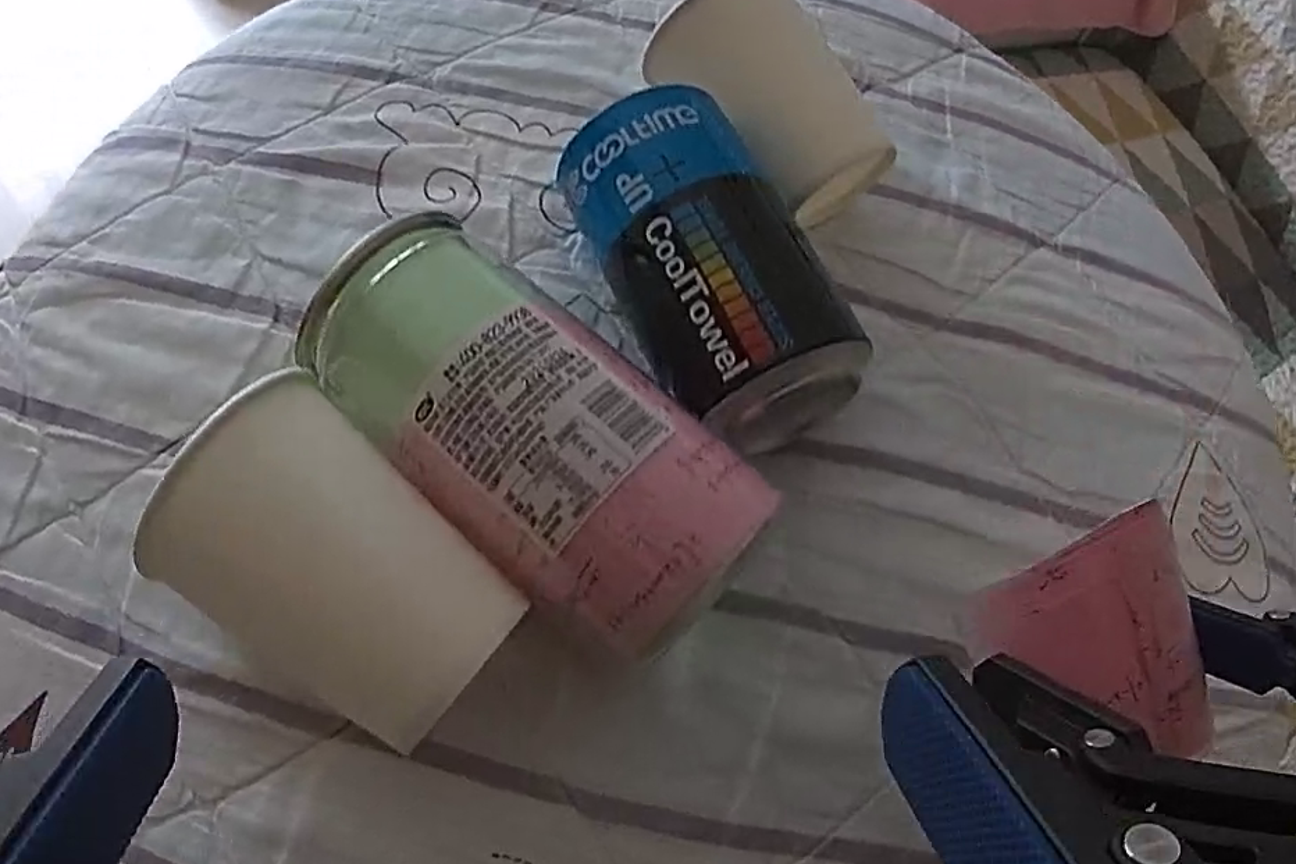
To push the white paper cup out of the shot without it ever being centred, should the camera turn right or left?
A. left B. right
Answer: B.
If the white paper cup should be pushed toward the blue-and-black can @ (x=708, y=267), do the fingers go on its left or right side in the camera image?
A. right B. left
Answer: B.
